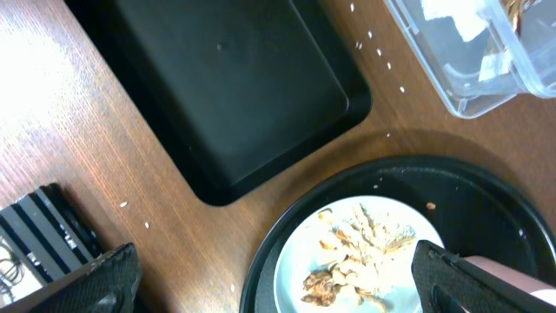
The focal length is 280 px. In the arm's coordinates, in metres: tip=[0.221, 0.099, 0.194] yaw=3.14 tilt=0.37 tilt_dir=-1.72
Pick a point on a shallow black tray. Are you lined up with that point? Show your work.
Shallow black tray: at (489, 224)
Where the gripper would land: (266, 174)
Error right in the image ≈ 0.252 m
Error up in the image ≈ -0.059 m
Image right, in the arm's axes = (cos(yaw), sin(yaw)) = (cos(3.14), sin(3.14)) = (-1.000, 0.002)
Image up, in the arm's axes = (-sin(yaw), cos(yaw)) = (-0.002, -1.000)
Move = error right * image right + error up * image up = 0.252 * (-1.000, 0.002) + (-0.059) * (-0.002, -1.000) = (-0.252, 0.060) m
Goal = tip + move = (0.221, 0.099) + (-0.252, 0.060) = (-0.031, 0.159) m
Distance to move = sqrt((-0.252)^2 + 0.060^2) = 0.259 m
Lined up (within 0.02 m)? 0.259 >= 0.02, so no
